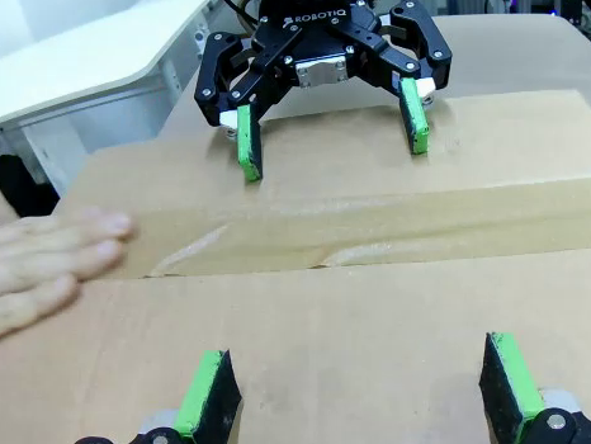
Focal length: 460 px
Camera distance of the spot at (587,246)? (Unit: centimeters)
Approximately 17.2 centimeters.
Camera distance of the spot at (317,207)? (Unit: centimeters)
Approximately 22.9 centimeters.
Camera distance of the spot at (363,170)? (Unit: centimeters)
Approximately 24.4 centimeters.
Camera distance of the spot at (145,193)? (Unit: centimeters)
Approximately 27.0 centimeters.
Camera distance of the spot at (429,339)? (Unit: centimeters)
Approximately 16.0 centimeters.
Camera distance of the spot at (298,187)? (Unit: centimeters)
Approximately 24.5 centimeters.
